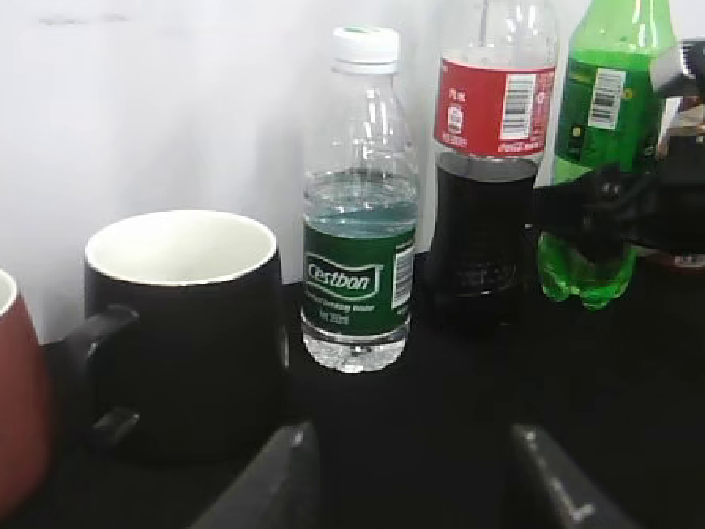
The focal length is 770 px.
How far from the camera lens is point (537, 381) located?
38.6cm

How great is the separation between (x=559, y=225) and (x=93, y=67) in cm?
25.4

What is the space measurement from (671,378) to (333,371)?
0.174 m

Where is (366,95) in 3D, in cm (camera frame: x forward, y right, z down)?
(35.2, 0.7, -7.6)

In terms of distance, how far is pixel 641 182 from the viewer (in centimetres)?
39.6

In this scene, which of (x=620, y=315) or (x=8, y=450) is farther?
(x=620, y=315)

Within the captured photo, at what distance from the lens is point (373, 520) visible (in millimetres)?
295

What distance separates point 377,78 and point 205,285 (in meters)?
0.127

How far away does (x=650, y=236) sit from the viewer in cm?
39.4

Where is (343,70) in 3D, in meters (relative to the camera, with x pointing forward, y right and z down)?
(0.348, -0.004, -0.086)

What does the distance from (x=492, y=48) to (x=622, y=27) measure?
8.4cm

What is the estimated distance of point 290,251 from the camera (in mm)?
463

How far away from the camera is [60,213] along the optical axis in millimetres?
392

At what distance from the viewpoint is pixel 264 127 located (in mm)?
432

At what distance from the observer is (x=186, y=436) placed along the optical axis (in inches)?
12.36

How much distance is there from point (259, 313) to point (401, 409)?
0.297 feet

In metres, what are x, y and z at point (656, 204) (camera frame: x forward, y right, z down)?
(0.384, 0.153, -0.030)

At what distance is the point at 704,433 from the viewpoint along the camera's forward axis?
0.352 metres

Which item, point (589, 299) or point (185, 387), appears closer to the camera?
point (185, 387)

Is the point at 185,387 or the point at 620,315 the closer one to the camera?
the point at 185,387

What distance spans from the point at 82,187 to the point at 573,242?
26.3cm
